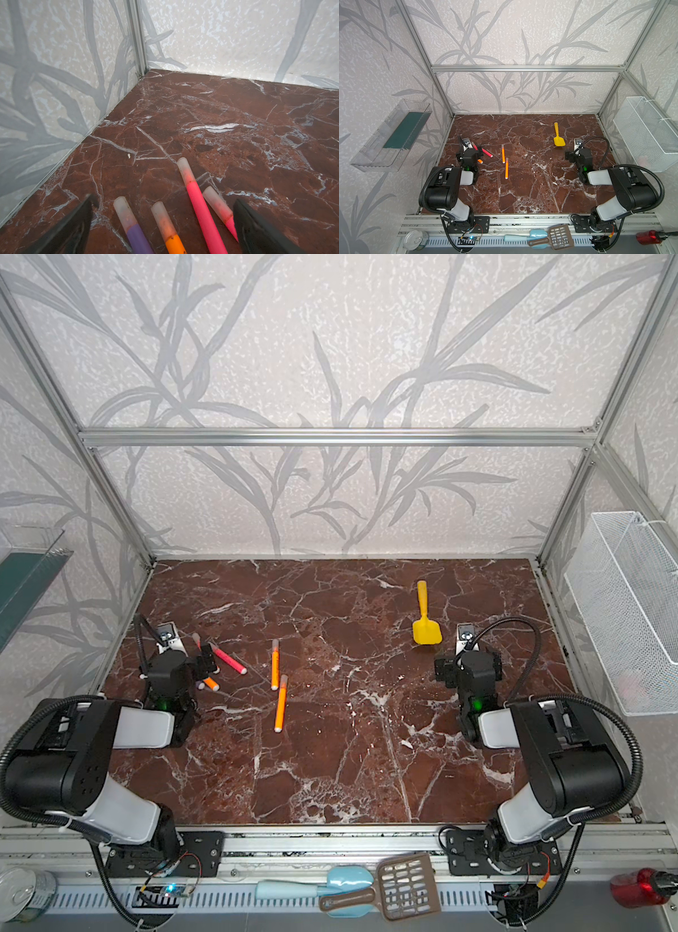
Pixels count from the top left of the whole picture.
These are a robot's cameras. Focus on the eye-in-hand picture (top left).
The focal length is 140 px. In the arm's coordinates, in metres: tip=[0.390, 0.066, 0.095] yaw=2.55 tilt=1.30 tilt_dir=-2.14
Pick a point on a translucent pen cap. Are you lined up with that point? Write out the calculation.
Translucent pen cap: at (185, 171)
Where the gripper would land if lowered straight down: (167, 238)
Gap right in the picture ≈ 0.026 m
Gap up in the picture ≈ 0.068 m
Picture right, in the arm's axes = (cos(yaw), sin(yaw)) = (cos(2.55), sin(2.55)) = (-0.830, 0.558)
Picture up, in the arm's axes = (-sin(yaw), cos(yaw)) = (-0.558, -0.830)
Move = gap right * picture right + gap up * picture up = 0.026 * (-0.830, 0.558) + 0.068 * (-0.558, -0.830) = (-0.060, -0.042) m
Target = tip + move = (0.390, 0.066) + (-0.060, -0.042) = (0.330, 0.024) m
Distance to move = sqrt((-0.060)^2 + (-0.042)^2) = 0.073 m
Lined up (within 0.02 m)? 0.073 >= 0.02, so no
